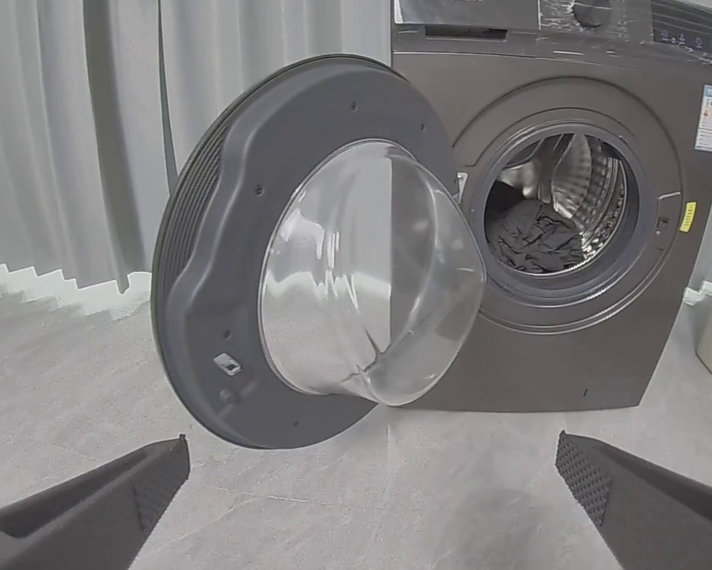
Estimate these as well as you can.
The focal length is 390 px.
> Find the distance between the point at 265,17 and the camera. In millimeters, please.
From the lens, the point at 265,17 is about 959 mm away.
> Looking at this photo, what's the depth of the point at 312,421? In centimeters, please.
The z-distance from the camera to the point at 312,421 is 44.5 cm.
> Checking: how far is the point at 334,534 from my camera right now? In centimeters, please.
The point at 334,534 is at a depth of 60.7 cm.
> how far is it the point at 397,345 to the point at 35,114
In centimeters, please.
The point at 397,345 and the point at 35,114 are 137.7 cm apart.
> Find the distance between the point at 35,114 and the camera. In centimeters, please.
From the lens, the point at 35,114 is about 97.8 cm away.
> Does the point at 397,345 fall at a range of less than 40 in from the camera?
Yes.
